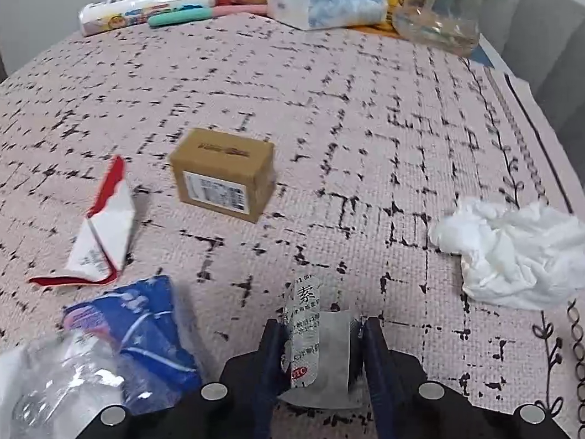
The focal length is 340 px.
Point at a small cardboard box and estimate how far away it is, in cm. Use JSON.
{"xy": [224, 177], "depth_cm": 14.5}
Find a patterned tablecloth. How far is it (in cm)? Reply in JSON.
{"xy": [375, 137], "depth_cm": 22.1}
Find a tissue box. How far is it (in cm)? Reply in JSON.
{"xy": [320, 0], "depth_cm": 31.1}
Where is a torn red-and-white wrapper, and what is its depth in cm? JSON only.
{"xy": [99, 232], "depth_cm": 14.3}
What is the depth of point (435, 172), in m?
0.208
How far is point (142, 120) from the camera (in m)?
0.212
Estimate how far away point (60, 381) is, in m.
0.073
